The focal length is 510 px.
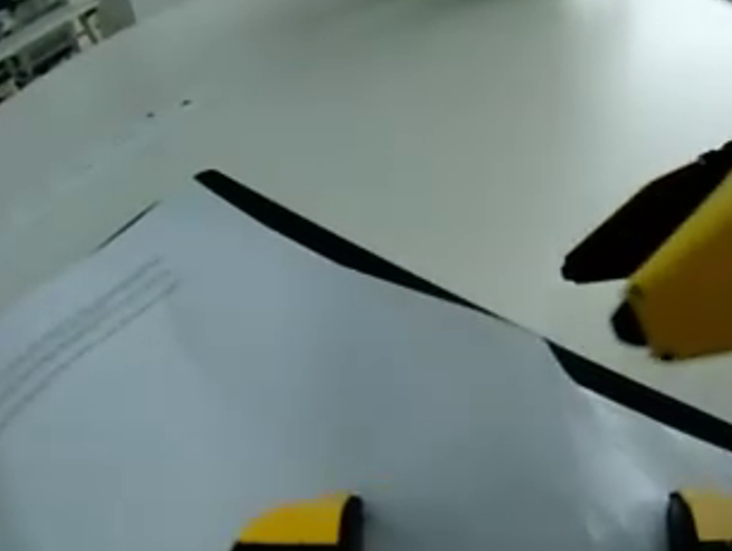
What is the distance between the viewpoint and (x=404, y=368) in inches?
6.13

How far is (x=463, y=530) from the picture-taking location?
113mm

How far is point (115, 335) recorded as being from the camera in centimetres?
19.6

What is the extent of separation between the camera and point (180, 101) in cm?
39.9

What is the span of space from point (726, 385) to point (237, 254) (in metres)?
0.202

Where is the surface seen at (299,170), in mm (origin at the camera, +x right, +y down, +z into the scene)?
(-38, -56, 272)

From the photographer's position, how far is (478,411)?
13.7cm

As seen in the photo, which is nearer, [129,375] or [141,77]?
[129,375]

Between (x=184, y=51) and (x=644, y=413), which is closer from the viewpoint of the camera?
(x=644, y=413)

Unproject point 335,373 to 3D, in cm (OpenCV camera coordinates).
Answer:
(-1.1, 3.1, 16.1)

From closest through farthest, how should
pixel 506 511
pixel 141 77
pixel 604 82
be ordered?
1. pixel 506 511
2. pixel 604 82
3. pixel 141 77

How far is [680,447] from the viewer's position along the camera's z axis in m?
0.115

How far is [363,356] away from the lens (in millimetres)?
163

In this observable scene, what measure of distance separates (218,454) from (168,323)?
0.069 m

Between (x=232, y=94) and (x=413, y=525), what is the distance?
13.98 inches

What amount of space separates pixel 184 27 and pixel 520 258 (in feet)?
2.180

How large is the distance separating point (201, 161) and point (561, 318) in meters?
0.239

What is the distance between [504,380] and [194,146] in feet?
0.879

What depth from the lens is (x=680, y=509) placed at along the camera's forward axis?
0.278 feet

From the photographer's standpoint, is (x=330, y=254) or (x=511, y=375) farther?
(x=330, y=254)

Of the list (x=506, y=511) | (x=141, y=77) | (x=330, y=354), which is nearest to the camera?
(x=506, y=511)

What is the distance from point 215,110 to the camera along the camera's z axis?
36.2 centimetres

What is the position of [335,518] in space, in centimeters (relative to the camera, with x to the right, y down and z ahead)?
(-1.0, 5.2, 10.1)
